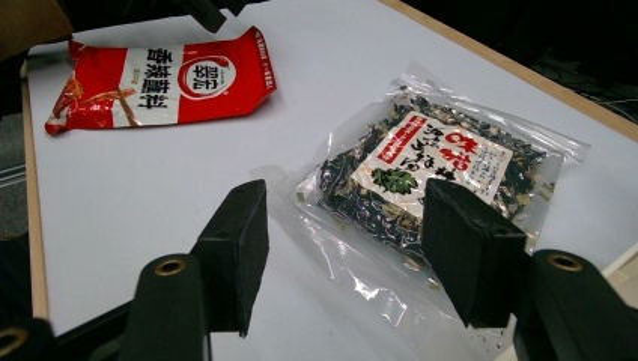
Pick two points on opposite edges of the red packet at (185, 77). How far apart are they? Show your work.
True span: about 20.4 cm
Opposite edges: (63, 88), (273, 70)
Span in the image = sqrt((273 - 63)^2 + (88 - 70)^2) = 211 px
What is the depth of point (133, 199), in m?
0.256
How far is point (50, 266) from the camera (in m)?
0.217
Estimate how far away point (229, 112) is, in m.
0.324
